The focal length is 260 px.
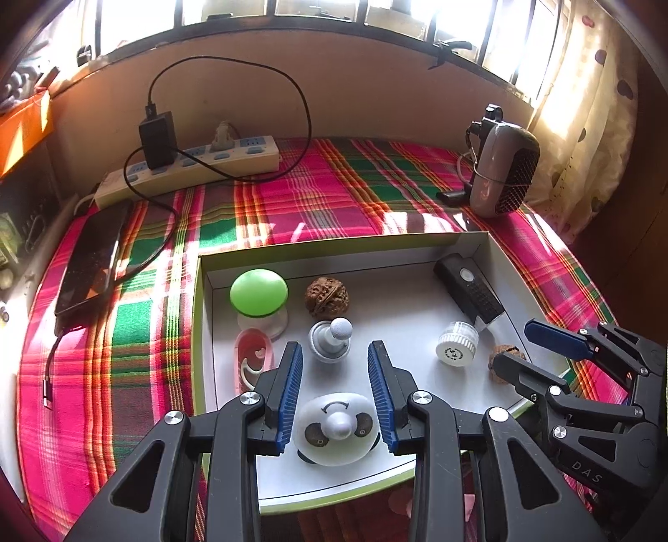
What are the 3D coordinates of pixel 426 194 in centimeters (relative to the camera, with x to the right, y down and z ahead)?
(12.0, -11.5, 30.4)

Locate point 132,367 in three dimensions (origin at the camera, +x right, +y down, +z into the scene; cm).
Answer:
(-13.5, 5.6, 12.7)

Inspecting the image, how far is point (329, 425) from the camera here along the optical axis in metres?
0.11

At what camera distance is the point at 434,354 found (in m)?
0.16

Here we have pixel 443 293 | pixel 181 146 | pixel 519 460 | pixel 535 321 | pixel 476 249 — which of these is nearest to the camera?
pixel 519 460

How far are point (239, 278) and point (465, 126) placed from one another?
56.3 cm

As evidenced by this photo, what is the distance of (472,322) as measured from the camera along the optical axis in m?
0.17

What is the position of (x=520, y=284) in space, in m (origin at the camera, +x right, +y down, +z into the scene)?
(0.157, 0.001, 0.175)

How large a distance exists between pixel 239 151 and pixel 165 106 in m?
0.17

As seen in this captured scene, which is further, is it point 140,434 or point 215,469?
point 140,434

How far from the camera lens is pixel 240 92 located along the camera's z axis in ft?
0.94

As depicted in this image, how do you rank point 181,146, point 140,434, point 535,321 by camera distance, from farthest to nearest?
point 181,146
point 535,321
point 140,434

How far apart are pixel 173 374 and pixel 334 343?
4.06 inches

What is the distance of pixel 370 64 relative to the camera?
0.30 meters

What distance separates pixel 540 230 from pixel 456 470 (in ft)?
1.42

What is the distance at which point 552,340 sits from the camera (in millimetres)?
130

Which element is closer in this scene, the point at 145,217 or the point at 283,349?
the point at 283,349

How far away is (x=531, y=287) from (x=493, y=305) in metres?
0.11

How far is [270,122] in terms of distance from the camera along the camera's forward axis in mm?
341

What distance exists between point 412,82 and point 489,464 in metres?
0.51

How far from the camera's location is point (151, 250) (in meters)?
0.19

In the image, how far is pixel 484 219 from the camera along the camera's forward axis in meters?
0.29

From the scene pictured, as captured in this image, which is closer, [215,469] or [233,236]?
[215,469]
